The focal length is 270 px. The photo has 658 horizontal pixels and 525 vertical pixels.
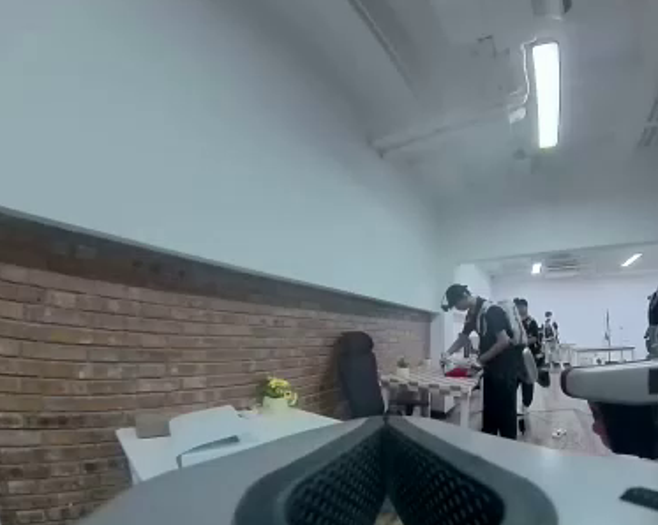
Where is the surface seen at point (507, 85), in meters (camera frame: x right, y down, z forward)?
(1.425, -1.571, 1.730)

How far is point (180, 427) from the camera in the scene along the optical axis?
2.554 feet

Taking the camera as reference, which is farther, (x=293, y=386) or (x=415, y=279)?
(x=415, y=279)

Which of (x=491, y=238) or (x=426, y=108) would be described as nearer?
(x=426, y=108)

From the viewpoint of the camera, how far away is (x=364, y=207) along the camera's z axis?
205.1cm

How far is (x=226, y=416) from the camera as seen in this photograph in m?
0.823

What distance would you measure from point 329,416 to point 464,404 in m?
0.985

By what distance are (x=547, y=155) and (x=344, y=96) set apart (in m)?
2.622

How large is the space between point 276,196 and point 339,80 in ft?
4.324

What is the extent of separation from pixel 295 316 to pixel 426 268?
1.963 metres

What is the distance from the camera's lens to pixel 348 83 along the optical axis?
202.7 centimetres

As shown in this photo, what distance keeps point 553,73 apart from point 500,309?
1.946 m

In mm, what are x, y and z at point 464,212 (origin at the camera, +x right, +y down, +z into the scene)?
(1848, -734, 3337)

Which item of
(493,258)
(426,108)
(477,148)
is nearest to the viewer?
(426,108)

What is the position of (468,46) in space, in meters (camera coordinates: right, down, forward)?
(0.966, -1.696, 1.559)

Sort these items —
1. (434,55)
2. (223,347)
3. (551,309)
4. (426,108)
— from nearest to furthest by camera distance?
(223,347) < (434,55) < (426,108) < (551,309)

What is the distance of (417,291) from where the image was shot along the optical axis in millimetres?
2691

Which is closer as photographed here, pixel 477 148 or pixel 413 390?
pixel 413 390

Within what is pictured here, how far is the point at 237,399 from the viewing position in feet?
3.858

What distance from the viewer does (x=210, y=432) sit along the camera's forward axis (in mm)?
711

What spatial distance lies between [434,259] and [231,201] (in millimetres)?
2763

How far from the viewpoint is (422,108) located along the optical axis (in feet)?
7.014

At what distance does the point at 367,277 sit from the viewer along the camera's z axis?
196.1 cm
